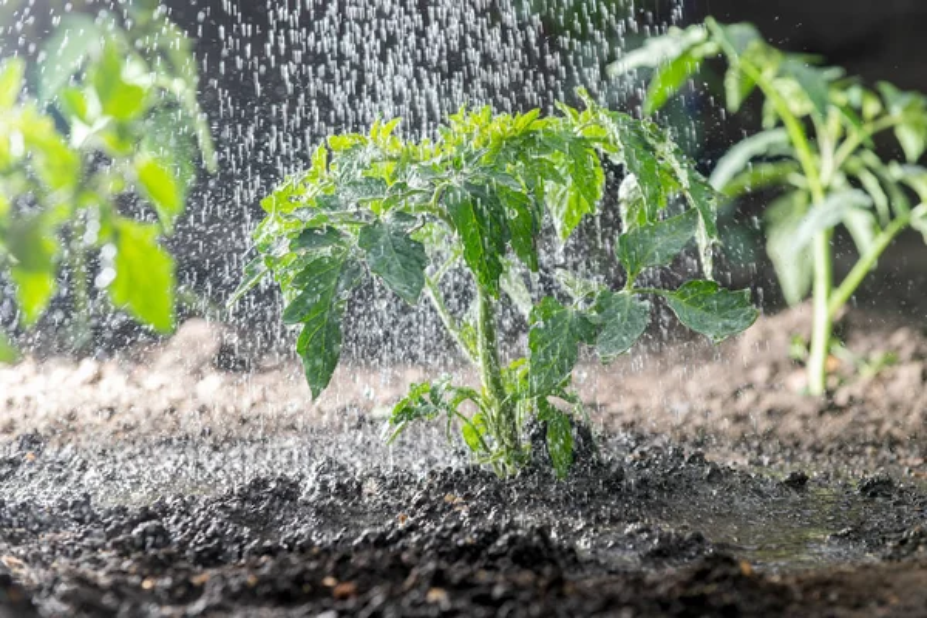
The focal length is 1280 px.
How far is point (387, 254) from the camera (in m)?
0.682
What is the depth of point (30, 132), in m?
0.509
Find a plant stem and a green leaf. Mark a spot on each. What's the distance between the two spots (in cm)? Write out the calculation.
Plant stem: pixel (495, 379), depth ~ 79.7 cm
Green leaf: pixel (320, 314), depth ~ 70.7 cm
Offset across the image ~ 10.7 cm
Depth offset = 79.7 - 70.7 = 9.0 cm
Distance = sqrt(offset across the image**2 + depth offset**2) = sqrt(10.7**2 + 9.0**2) = 14.0 cm
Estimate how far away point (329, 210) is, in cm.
71.3
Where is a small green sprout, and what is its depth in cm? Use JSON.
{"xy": [495, 244], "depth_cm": 71.5}
